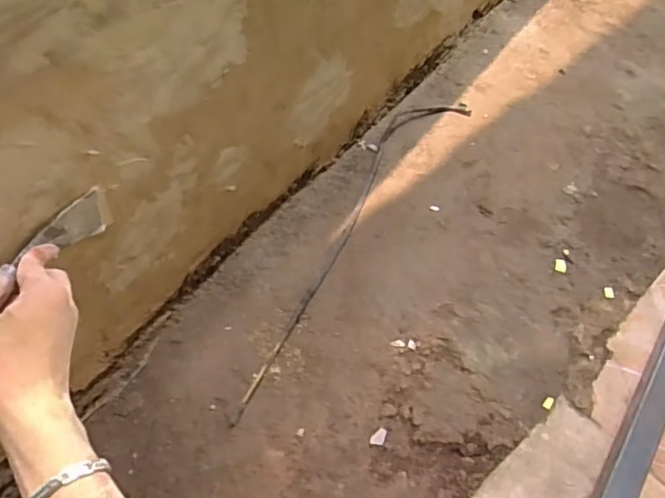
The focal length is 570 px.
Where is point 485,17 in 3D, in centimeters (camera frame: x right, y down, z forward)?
(31.5, -47.5, 115.9)

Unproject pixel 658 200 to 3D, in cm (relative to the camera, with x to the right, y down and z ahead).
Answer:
(52.1, -7.7, 89.7)

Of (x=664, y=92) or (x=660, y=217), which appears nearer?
(x=660, y=217)

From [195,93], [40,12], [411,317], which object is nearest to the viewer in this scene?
[40,12]

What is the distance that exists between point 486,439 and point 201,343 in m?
0.363

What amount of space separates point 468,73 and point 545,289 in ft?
1.571

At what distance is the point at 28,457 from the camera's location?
0.345 m

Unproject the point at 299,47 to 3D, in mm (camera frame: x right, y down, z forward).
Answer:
(-38, -230, 644)

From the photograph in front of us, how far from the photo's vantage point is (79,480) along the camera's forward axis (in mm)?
338

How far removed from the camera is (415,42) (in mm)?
926

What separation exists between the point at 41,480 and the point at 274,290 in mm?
437

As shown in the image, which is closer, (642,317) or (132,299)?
(132,299)

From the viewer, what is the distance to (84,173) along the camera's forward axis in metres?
0.474

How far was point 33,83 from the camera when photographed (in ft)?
1.307

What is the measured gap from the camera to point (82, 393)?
63.6cm

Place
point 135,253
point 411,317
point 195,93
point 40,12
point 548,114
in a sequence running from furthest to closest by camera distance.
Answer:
point 548,114
point 411,317
point 135,253
point 195,93
point 40,12

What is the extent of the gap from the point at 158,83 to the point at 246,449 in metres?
0.396

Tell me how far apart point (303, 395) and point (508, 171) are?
1.629ft

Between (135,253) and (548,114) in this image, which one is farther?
(548,114)

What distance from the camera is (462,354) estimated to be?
0.710 m

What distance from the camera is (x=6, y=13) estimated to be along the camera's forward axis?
0.357m

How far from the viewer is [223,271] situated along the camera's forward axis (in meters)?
0.771

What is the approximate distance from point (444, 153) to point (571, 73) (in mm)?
344
